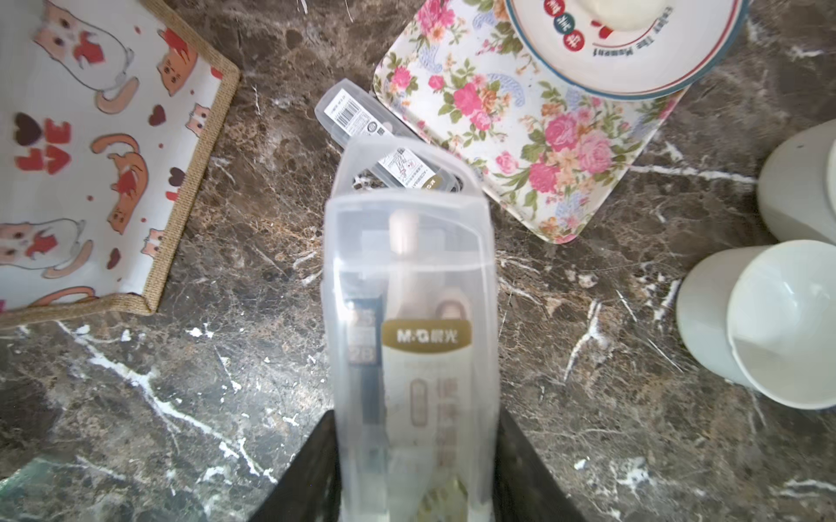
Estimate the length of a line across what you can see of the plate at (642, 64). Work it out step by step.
Real size ≈ 15.5 cm
Opposite edges: (530, 50), (727, 50)
Apparent size = 727 - 530 = 197 px
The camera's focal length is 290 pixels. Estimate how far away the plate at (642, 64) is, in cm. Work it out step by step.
Distance = focal length × real size / apparent size = 290 × 15.5 / 197 = 22.8 cm
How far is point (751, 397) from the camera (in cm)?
25.2
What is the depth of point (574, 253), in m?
0.257
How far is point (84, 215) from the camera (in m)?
0.189
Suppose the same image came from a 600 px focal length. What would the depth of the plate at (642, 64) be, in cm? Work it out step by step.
Distance = focal length × real size / apparent size = 600 × 15.5 / 197 = 47.2 cm
